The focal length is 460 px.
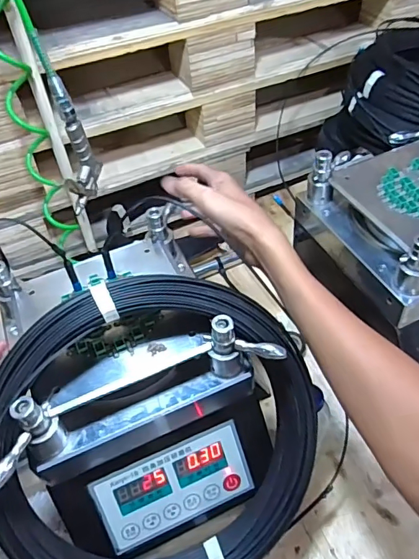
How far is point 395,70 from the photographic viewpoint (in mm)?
796

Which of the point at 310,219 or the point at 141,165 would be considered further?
the point at 141,165

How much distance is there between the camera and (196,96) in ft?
2.973

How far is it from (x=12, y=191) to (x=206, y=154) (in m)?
0.396

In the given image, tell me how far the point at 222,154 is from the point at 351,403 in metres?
0.731

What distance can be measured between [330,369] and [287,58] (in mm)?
770

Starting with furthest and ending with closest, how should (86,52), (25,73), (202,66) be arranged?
(202,66) → (86,52) → (25,73)

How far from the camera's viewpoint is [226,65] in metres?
0.890

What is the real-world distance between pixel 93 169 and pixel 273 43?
53.8cm

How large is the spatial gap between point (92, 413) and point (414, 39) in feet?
3.100

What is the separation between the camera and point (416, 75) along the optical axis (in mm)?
772

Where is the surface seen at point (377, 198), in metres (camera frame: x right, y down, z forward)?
(0.195, -0.094, 0.539)

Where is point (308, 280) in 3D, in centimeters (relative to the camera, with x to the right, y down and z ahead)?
(8.9, 0.1, 41.6)

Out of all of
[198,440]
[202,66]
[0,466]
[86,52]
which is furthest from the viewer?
[202,66]

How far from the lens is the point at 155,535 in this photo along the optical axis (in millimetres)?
464

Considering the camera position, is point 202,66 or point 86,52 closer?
point 86,52

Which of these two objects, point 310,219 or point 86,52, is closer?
point 310,219

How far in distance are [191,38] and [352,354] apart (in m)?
0.671

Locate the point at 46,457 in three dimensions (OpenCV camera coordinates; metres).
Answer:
(-0.143, 0.156, 0.402)

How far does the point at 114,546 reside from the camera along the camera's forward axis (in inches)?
17.81

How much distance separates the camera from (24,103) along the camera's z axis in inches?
30.48

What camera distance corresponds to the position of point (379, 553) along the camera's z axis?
534 mm

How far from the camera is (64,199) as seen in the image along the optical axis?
0.888 metres
